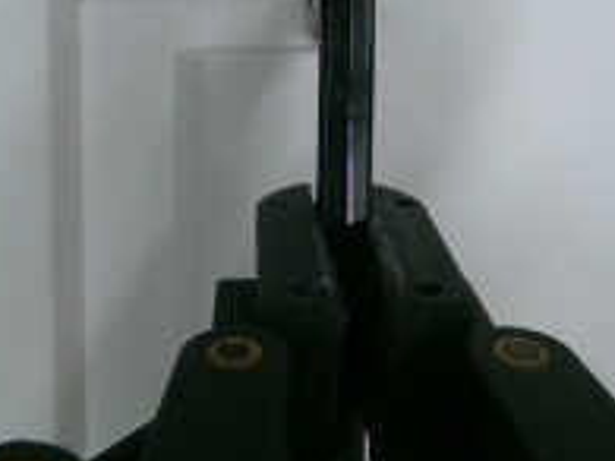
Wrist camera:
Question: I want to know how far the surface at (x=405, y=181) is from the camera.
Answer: 18.3cm

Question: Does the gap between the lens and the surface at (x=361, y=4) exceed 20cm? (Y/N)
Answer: N

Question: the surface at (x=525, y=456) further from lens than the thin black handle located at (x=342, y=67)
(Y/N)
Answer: N

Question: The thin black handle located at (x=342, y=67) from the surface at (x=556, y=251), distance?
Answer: 11.7cm

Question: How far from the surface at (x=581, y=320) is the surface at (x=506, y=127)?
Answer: 5.7cm

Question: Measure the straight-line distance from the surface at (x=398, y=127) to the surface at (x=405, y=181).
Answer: 1.4cm

